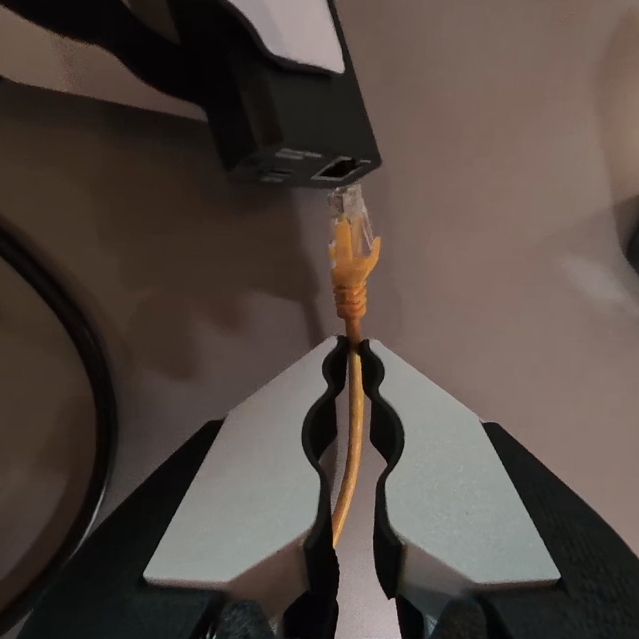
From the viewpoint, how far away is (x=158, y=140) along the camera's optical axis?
14.3 cm

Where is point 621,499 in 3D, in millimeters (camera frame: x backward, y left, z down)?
(-248, -197, 116)

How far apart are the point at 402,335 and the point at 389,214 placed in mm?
48

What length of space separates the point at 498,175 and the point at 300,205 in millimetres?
93

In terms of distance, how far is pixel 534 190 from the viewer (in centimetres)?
20.0

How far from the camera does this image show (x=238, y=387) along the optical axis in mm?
155

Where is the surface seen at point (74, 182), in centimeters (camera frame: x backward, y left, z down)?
(-13.6, 6.8, -3.7)

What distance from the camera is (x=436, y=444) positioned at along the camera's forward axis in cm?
8.5

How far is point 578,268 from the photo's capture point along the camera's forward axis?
0.215 m

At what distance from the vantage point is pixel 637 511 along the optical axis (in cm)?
25.6

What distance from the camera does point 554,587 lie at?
0.183 ft

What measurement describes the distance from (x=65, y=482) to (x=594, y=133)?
26.6 centimetres

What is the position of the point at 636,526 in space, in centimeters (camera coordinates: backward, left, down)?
(-25.7, -21.6, 14.1)

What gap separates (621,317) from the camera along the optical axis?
232 mm

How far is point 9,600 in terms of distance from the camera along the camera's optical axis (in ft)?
0.434

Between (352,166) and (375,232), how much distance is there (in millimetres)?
40

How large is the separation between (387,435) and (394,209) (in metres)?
0.104
